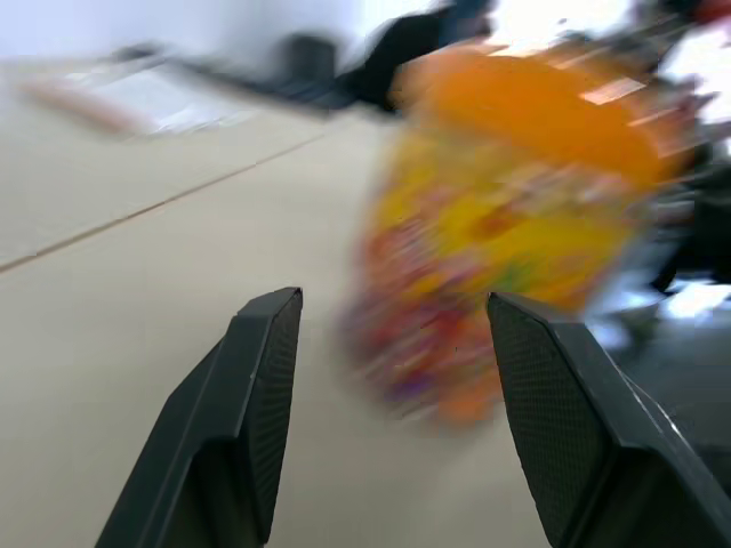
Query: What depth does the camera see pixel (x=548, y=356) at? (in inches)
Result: 2.9 inches
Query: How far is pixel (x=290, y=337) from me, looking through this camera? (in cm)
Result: 9.3 centimetres
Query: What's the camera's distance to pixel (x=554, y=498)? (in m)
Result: 0.070 metres
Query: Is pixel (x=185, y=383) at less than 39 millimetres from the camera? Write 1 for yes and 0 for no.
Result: 0
